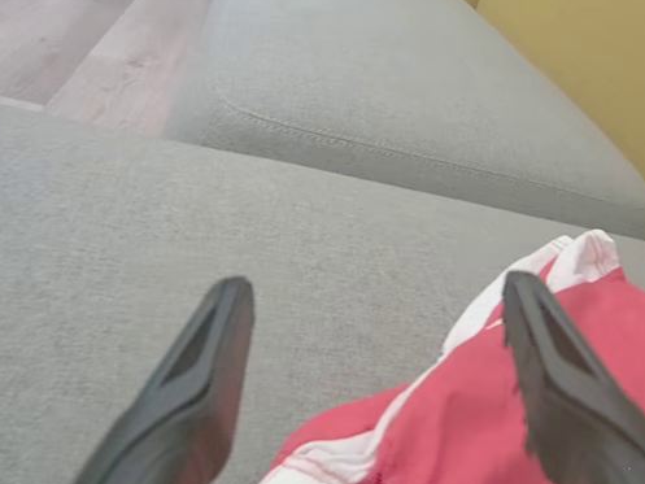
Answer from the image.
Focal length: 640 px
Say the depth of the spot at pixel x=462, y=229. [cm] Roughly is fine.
41

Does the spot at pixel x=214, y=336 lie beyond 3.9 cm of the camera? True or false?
True.

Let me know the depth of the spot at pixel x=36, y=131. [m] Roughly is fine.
0.40

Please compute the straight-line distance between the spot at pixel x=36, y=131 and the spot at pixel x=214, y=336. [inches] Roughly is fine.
14

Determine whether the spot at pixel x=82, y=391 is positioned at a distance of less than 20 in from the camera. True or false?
True.

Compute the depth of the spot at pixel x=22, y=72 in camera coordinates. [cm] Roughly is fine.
130

